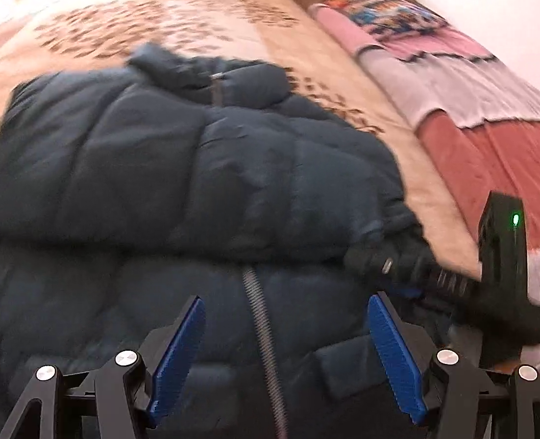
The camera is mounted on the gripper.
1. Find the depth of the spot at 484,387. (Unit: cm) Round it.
6 centimetres
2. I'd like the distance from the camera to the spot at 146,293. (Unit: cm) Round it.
19 centimetres
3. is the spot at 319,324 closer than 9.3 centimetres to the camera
no
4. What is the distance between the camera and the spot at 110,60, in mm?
375 millimetres
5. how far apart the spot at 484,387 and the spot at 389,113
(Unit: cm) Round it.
70 centimetres
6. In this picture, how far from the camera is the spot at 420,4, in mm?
1070 millimetres
